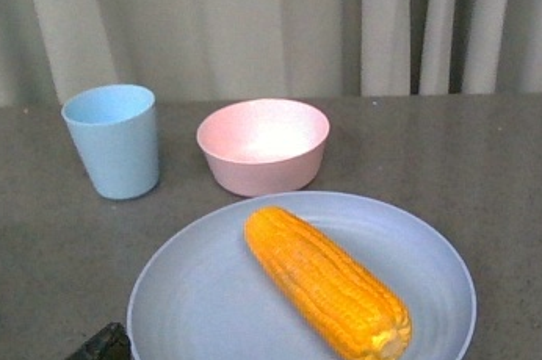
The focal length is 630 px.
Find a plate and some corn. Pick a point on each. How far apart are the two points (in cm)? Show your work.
Plate: at (227, 351), depth ≈ 39.8 cm
Corn: at (339, 296), depth ≈ 38.0 cm
Gap across the image ≈ 8.0 cm
Depth gap = 39.8 - 38.0 = 1.8 cm
Total distance = √(gap across the image² + depth gap²) = √(8.0² + 1.8²) = 8.2 cm
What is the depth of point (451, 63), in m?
0.73
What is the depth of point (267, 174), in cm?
53.4
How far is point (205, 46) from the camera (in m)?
0.70
